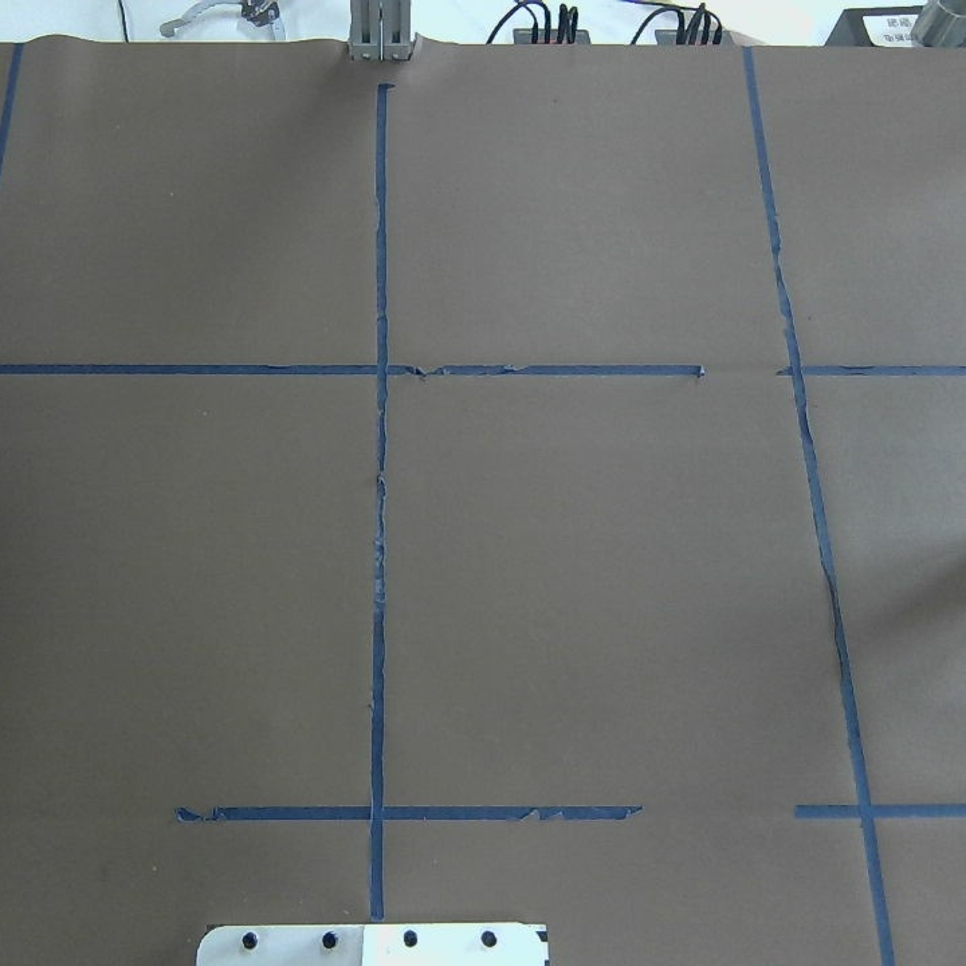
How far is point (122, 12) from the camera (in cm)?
120.0
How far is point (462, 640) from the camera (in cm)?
80.8
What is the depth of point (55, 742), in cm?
77.4
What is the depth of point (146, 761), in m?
0.77
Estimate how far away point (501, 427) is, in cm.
88.3
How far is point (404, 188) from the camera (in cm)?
97.5
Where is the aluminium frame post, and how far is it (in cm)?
(380, 28), 98.6 cm
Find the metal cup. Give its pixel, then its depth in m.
(935, 24), 1.077 m
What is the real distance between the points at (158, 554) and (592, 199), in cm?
56.4
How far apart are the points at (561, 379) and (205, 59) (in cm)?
53.5
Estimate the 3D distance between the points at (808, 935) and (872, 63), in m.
0.89
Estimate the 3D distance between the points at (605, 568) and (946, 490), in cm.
32.7
